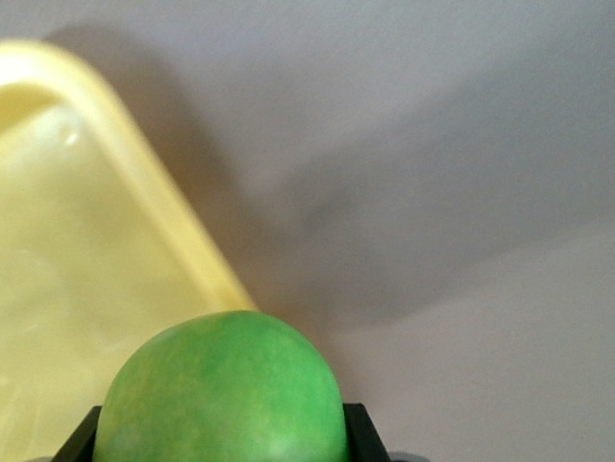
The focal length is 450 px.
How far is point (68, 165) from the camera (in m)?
0.200
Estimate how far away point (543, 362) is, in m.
0.254
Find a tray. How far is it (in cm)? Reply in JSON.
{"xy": [23, 264], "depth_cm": 22.8}
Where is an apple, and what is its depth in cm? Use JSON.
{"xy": [221, 421], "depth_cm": 11.3}
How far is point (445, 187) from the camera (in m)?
0.205
